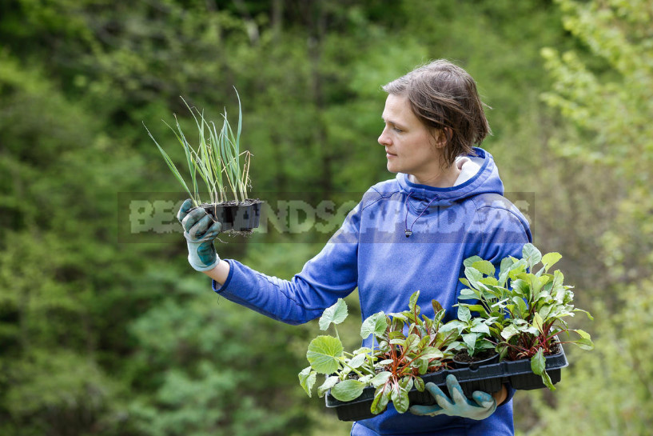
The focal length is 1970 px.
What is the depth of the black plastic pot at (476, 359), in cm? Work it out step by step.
Edges: (452, 361), (498, 358)
Real size ~ 7.7 cm
Size in the image = sqrt((498 - 452)**2 + (361 - 358)**2) = 46 px
Distance = focal length * real size / size in the image = 1970 * 7.7 / 46 = 329.8 cm
